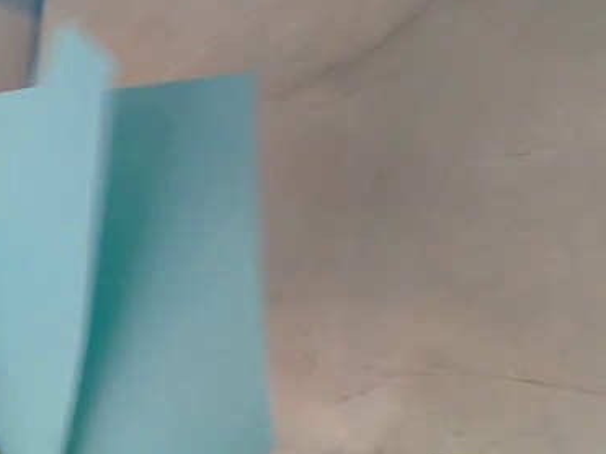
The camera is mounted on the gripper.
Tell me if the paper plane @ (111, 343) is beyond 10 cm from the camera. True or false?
True
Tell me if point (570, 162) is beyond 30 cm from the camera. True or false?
False
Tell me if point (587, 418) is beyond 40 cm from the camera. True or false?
False
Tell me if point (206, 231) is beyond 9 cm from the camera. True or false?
True
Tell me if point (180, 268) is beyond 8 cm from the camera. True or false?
True
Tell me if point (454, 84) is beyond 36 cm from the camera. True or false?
False
